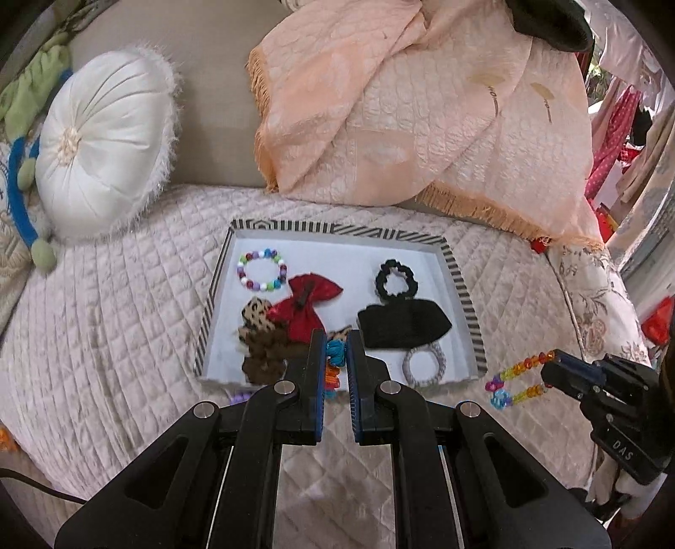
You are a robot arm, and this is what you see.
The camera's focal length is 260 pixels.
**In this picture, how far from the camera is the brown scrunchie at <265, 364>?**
It's 239 mm away.

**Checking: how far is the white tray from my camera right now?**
381 mm from the camera.

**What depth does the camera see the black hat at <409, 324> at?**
296 mm, roughly.

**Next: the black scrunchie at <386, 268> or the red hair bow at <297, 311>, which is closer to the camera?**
It's the red hair bow.

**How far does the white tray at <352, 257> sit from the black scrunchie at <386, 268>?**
Approximately 53 mm.

